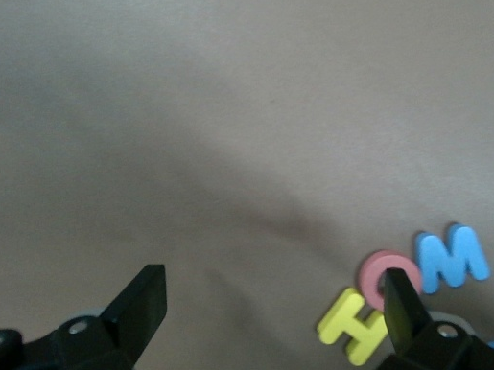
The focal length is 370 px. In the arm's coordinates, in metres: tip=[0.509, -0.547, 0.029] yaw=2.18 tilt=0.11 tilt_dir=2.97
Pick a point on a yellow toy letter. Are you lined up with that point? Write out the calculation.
Yellow toy letter: pixel (367, 333)
Where the gripper would land: (275, 260)
Gap right in the picture ≈ 0.049 m
Gap up in the picture ≈ -0.039 m
Picture right, in the arm's axes = (cos(yaw), sin(yaw)) = (cos(2.18), sin(2.18)) = (-0.572, 0.820)
Picture up, in the arm's axes = (-sin(yaw), cos(yaw)) = (-0.820, -0.572)
Move = gap right · picture right + gap up · picture up = 0.049 · (-0.572, 0.820) + (-0.039) · (-0.820, -0.572) = (0.004, 0.062) m
Goal = tip + move = (0.509, -0.547) + (0.004, 0.062) = (0.513, -0.485) m
Distance to move = √(0.004² + 0.062²) = 0.062 m
Lined up (within 0.02 m)? 0.062 ≥ 0.02, so no
